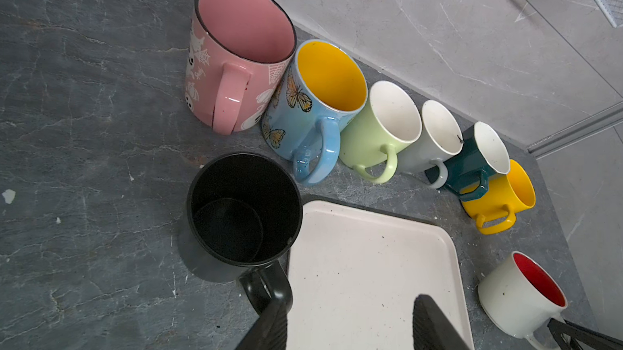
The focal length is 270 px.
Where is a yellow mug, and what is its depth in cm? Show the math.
Pixel: (509, 198)
Opposite edges: (475, 224), (528, 178)
Size in the image = sqrt((528 - 475)^2 + (224 - 178)^2) = 70 px
Real size: about 12.2 cm
Depth = focal length * real size / size in the image = 270 * 12.2 / 70 = 47.1 cm
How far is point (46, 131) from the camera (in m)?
0.226
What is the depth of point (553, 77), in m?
0.608
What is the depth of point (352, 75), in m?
0.304
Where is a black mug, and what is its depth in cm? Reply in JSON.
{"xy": [242, 216], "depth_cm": 27.9}
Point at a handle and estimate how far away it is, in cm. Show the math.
Pixel: (234, 79)
Opposite edges: (219, 133), (238, 65)
Size in the image = sqrt((238 - 219)^2 + (133 - 65)^2) = 71 px
Real size: about 5.4 cm
Depth = focal length * real size / size in the image = 270 * 5.4 / 71 = 20.5 cm
